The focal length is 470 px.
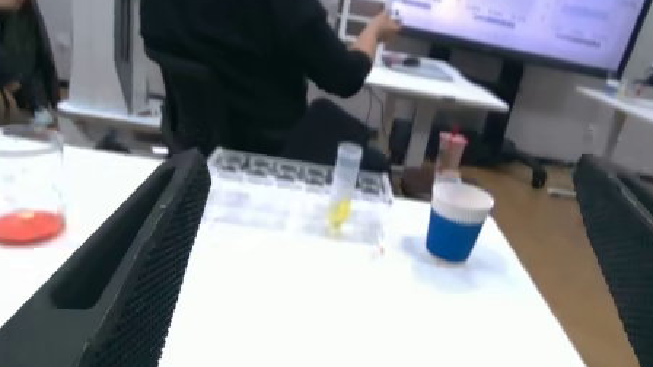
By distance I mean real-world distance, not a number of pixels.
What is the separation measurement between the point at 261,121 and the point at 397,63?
3.974 ft

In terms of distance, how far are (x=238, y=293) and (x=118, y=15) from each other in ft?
6.49

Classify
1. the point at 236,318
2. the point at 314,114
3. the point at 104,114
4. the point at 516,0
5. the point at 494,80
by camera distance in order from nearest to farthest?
the point at 236,318 → the point at 314,114 → the point at 104,114 → the point at 516,0 → the point at 494,80

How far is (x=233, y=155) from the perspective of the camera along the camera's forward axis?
653 mm

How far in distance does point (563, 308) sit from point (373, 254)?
5.168 ft

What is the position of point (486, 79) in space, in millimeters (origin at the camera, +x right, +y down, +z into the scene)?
(1121, -731, 3257)

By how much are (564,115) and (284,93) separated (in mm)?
2957

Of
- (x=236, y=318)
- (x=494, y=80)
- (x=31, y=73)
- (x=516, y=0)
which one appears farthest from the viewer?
(x=494, y=80)

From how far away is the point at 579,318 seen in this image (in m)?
1.79

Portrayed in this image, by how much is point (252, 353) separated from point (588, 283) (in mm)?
2054

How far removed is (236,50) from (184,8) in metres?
0.17

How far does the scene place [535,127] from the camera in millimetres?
3499

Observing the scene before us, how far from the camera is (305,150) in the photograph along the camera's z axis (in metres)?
1.21

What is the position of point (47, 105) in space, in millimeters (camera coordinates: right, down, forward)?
(-1470, -412, 2585)

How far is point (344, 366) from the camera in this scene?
416 millimetres

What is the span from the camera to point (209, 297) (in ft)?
1.57

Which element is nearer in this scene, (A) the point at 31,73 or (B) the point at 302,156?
(B) the point at 302,156

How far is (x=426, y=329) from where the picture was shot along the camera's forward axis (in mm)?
478

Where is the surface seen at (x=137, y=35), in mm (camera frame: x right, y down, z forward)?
(-852, -670, 2201)

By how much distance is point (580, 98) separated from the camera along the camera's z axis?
3.41 metres

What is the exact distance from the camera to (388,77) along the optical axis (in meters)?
1.89

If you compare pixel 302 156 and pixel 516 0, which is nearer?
pixel 302 156

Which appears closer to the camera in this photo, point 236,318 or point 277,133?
point 236,318
